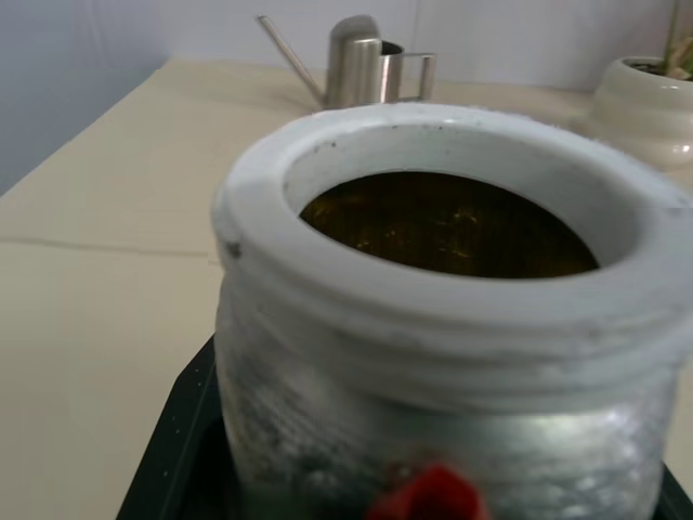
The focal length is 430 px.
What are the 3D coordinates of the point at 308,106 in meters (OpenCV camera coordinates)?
(-0.041, -0.168, 0.461)

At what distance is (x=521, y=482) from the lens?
52 millimetres

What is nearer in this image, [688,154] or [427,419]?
[427,419]

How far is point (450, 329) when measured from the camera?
53mm

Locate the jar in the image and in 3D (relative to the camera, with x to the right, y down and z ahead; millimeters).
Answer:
[444, 326], at (12, 8, 54)

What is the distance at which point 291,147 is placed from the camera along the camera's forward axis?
0.065 m

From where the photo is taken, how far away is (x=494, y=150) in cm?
7.0

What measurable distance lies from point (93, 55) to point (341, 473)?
767 mm

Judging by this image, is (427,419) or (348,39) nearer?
(427,419)

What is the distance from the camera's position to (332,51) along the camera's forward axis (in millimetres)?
460

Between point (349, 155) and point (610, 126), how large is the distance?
1.567ft

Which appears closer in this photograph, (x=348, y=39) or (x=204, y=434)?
(x=204, y=434)

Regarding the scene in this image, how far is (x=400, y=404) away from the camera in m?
0.053

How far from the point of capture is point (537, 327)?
5.4 cm

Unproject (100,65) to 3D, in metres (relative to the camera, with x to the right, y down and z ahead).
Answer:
(-0.373, -0.298, 0.639)

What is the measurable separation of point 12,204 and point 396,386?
12.97 inches

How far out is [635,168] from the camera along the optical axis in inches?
2.64
